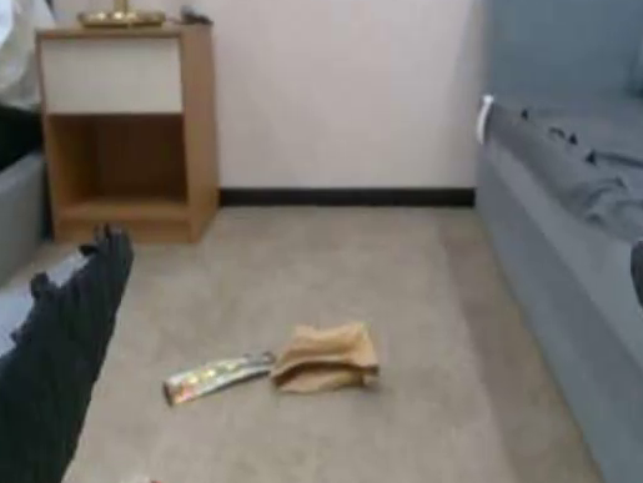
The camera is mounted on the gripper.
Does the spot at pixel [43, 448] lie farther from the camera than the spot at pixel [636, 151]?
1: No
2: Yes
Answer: 1: No
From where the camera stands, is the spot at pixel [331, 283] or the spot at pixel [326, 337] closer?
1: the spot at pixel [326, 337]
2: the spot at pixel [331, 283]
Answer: 1: the spot at pixel [326, 337]
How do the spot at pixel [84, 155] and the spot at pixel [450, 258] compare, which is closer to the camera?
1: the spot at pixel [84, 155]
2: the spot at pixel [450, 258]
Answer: 2: the spot at pixel [450, 258]
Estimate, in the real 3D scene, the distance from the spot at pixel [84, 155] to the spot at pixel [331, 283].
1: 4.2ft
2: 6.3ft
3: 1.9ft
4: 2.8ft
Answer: 4: 2.8ft
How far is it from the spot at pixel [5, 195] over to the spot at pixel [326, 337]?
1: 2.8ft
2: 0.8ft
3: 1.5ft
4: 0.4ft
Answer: 1: 2.8ft
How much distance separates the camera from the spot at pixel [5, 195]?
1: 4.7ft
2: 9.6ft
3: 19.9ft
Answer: 1: 4.7ft
